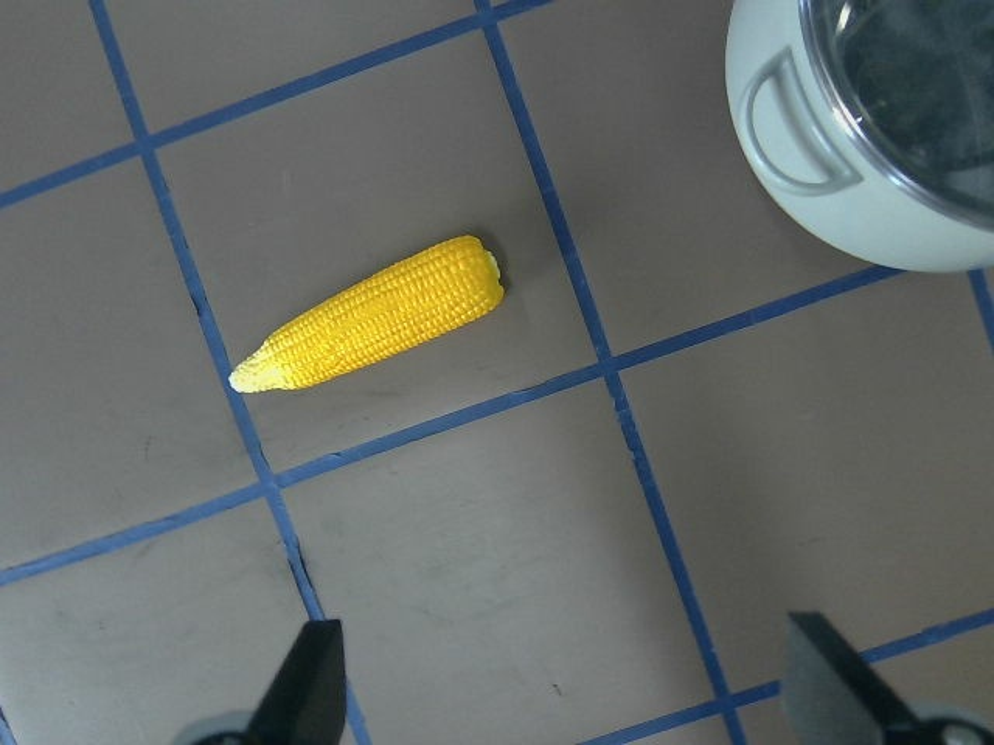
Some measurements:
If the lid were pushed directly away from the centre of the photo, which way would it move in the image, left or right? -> right
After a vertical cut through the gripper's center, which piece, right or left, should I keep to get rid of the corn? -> right
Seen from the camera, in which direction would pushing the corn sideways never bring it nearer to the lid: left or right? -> left
